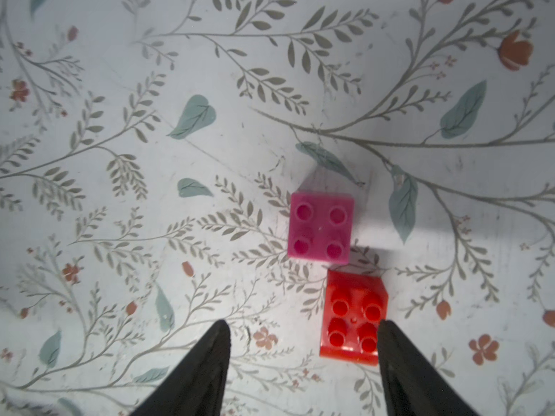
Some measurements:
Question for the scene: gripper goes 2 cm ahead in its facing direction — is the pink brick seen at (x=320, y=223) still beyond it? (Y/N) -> Y
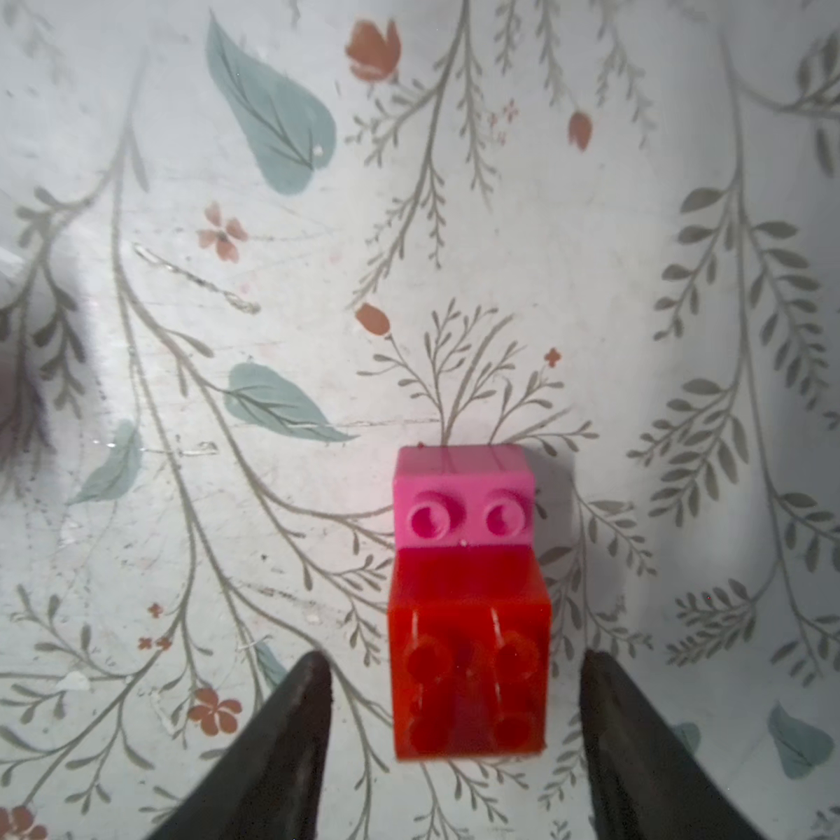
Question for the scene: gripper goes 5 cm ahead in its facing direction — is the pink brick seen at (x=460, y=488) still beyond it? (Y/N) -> N
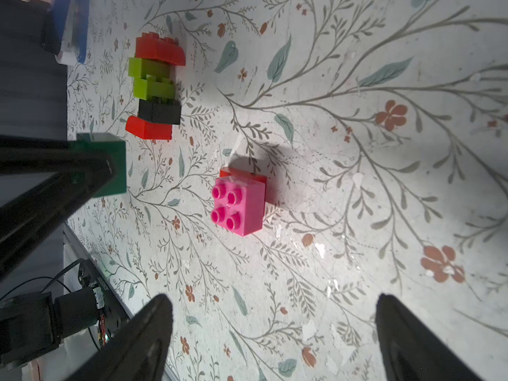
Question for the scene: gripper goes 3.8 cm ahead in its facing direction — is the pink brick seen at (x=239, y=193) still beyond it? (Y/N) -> Y
